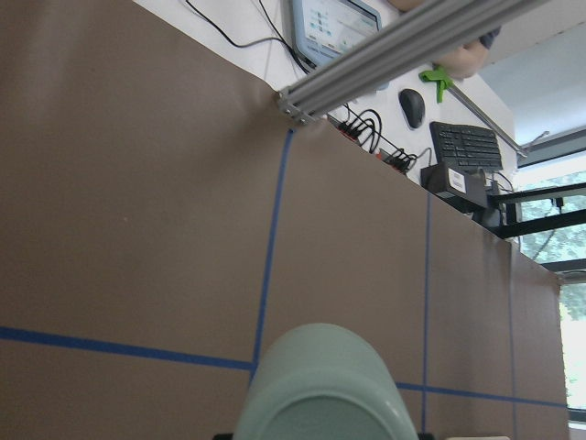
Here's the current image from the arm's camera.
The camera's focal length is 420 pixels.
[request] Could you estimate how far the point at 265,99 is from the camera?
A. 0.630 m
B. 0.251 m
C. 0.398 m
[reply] A.
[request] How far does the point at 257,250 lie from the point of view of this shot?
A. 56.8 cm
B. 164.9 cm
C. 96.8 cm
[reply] A.
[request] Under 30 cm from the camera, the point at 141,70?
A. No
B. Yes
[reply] A.
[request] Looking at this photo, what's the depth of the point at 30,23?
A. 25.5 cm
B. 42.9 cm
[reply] B.
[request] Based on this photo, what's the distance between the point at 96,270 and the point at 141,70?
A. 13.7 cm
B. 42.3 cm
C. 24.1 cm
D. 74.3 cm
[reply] C.
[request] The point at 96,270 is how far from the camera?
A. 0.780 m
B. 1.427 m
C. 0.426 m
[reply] C.
